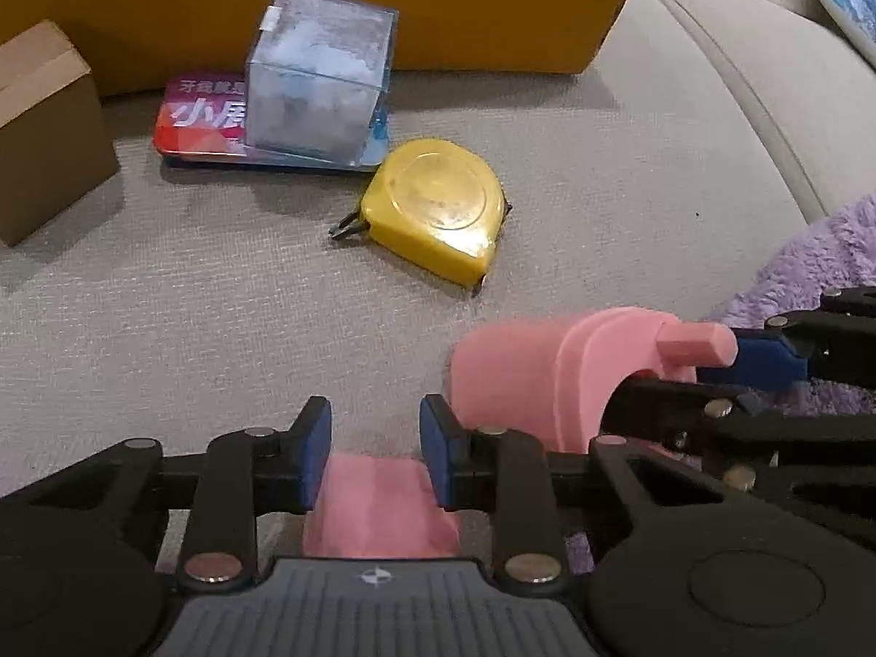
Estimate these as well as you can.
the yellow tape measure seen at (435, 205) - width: 5.2cm
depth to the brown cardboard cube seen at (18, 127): 14.3cm
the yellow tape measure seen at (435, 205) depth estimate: 20.0cm
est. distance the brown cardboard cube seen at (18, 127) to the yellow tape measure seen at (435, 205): 15.0cm
